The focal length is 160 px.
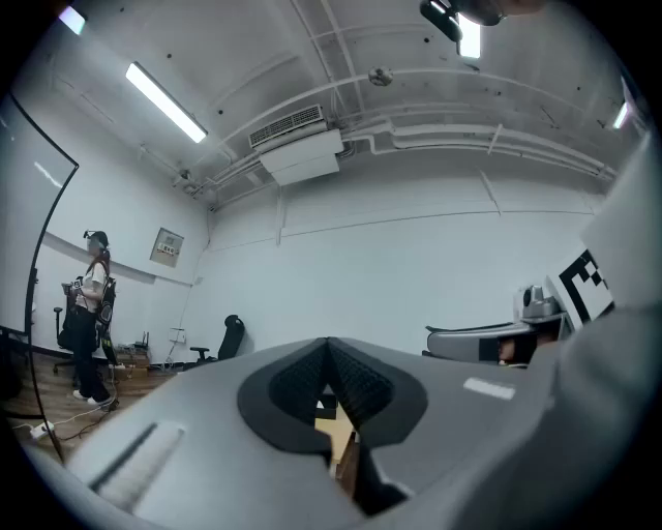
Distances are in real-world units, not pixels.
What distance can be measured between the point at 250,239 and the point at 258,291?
2.746 feet

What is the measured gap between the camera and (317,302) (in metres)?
1.574

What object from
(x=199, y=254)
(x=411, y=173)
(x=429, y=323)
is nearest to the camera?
(x=429, y=323)

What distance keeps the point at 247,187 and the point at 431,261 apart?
3.067 m

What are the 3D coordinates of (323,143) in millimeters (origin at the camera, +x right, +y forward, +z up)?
(-69, 1473, 1328)

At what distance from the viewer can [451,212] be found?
4.662ft

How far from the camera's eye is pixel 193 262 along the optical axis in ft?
7.579

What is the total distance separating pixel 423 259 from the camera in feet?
4.540

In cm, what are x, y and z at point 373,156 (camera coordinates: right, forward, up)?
(66.3, 202.5, 160.0)

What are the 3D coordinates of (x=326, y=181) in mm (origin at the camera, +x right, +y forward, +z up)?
(-46, 2113, 1192)

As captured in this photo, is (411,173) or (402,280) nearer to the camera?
(402,280)

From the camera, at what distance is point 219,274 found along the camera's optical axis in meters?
2.191

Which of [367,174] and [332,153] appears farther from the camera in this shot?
[367,174]

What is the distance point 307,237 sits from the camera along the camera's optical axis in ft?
6.147

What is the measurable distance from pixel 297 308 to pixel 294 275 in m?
0.378

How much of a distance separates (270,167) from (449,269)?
2.342 metres

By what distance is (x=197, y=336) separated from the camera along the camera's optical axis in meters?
1.951

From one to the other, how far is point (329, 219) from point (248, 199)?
1.784 meters

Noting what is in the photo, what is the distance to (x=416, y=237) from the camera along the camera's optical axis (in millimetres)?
1470

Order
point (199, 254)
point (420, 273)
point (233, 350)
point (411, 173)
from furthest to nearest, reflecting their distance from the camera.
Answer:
point (199, 254) > point (411, 173) > point (233, 350) > point (420, 273)

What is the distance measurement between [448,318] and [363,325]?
2.542 feet

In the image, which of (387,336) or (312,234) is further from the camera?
(312,234)

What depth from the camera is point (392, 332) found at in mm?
1268
